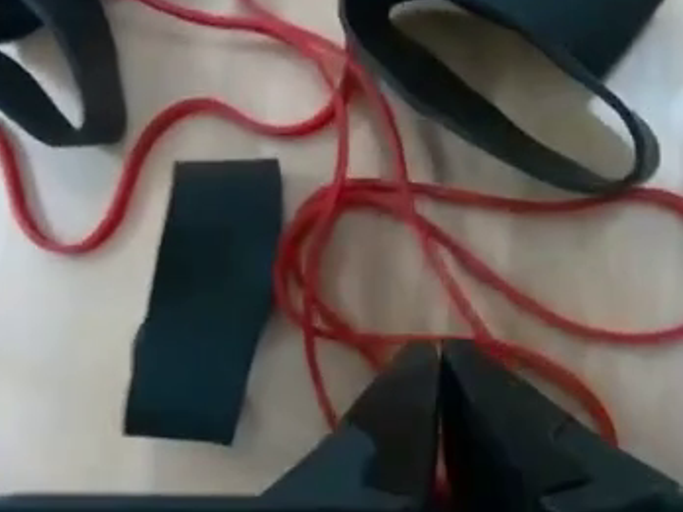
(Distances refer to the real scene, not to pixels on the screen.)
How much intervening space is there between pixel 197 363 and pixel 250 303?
13 millimetres

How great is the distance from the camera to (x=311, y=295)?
119 mm

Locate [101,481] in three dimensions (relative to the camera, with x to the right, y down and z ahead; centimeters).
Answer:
(-4.7, 4.5, 12.8)

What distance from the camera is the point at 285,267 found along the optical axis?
120 mm

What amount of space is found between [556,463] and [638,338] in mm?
53

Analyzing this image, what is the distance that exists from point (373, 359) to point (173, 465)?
0.147 feet

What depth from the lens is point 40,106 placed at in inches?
4.97

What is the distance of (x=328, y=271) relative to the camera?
0.396ft

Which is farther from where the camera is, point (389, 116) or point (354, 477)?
point (389, 116)

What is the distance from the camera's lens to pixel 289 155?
0.411 ft

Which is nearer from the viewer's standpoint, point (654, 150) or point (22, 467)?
point (654, 150)

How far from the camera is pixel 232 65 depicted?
0.427ft

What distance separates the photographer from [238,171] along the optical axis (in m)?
0.115

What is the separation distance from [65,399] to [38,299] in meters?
0.022

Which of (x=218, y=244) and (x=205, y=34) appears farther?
(x=205, y=34)

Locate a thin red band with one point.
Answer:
[458,299]

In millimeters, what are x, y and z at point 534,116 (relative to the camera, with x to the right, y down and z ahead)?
(35, -25, 114)

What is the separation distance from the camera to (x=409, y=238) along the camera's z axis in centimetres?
11.8
